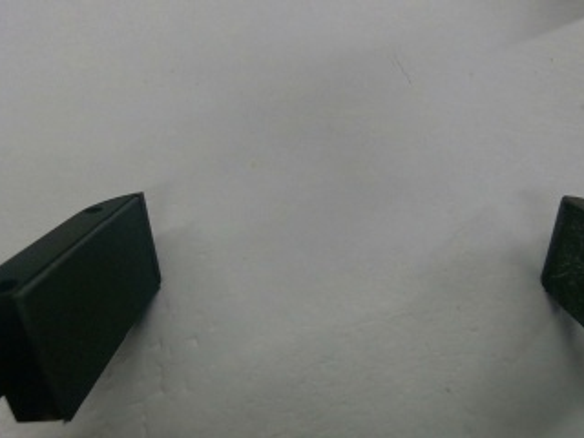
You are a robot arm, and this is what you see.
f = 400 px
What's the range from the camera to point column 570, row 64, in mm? It's about 153mm away.
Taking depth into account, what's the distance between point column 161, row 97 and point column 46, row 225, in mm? It comes to 61mm.
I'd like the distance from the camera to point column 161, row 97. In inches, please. Close to 6.1in.
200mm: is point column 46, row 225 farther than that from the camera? no
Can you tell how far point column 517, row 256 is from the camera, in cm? 12.9cm from the camera.
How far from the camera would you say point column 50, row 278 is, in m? Estimated at 0.069m.
